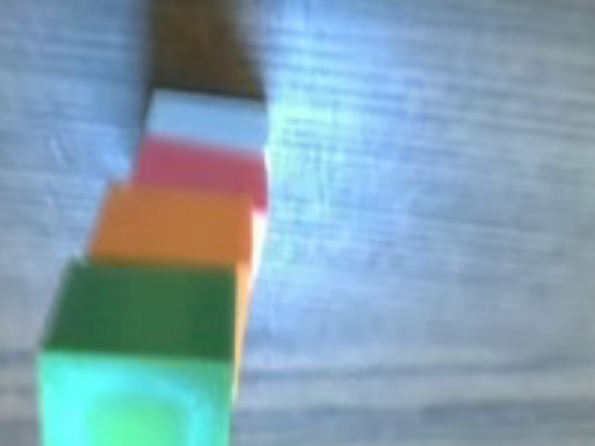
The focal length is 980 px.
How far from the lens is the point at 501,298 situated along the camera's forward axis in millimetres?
245

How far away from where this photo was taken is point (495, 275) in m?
0.242

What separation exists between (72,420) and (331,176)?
10.8 centimetres

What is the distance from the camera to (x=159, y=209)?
16.5 cm

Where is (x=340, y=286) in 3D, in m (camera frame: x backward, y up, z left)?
(-0.242, -0.016, -0.010)

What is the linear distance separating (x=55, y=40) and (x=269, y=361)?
0.317 feet

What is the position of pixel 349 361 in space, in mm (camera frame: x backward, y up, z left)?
(-251, -36, -13)

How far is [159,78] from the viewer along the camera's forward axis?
0.217 m

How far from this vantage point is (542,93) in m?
0.223

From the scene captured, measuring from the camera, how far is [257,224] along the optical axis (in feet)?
0.584

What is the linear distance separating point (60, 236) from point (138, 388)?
0.106 metres

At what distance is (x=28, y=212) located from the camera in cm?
22.9

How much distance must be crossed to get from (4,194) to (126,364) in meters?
0.108

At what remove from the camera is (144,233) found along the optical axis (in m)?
0.158

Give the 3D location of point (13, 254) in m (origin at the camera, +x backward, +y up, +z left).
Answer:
(-0.233, -0.008, 0.069)

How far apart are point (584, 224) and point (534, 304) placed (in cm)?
2.4

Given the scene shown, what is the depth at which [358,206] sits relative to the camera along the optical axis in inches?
9.16
